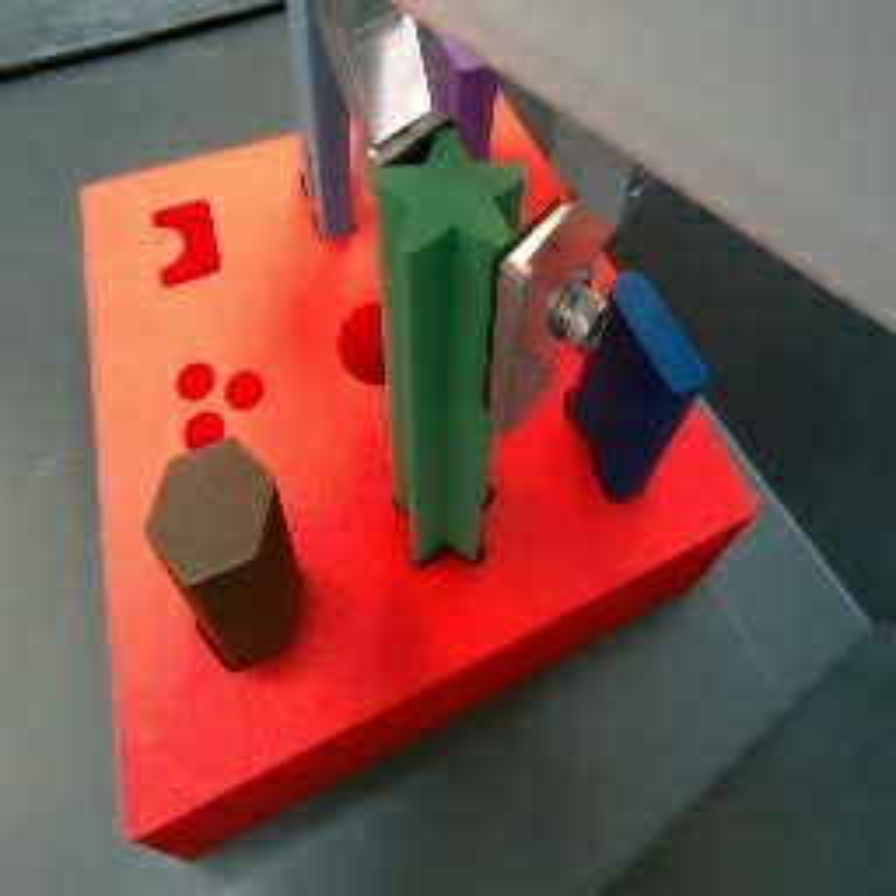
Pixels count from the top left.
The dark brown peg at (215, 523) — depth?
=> Approx. 0.133 m.
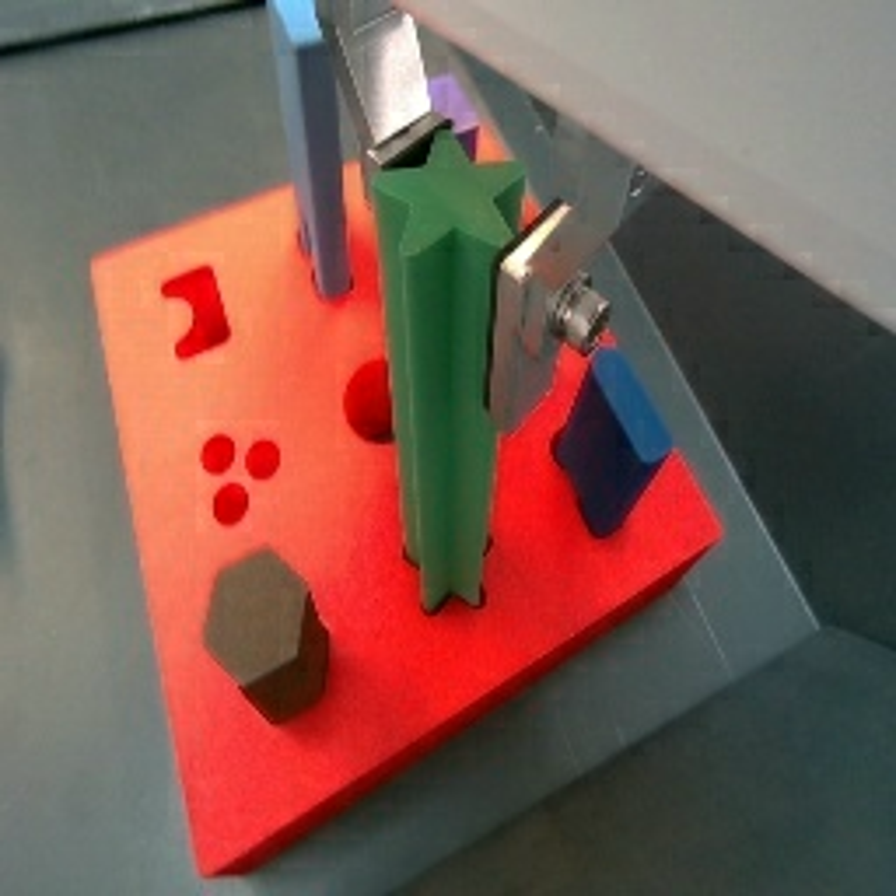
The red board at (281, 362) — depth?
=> Approx. 0.262 m.
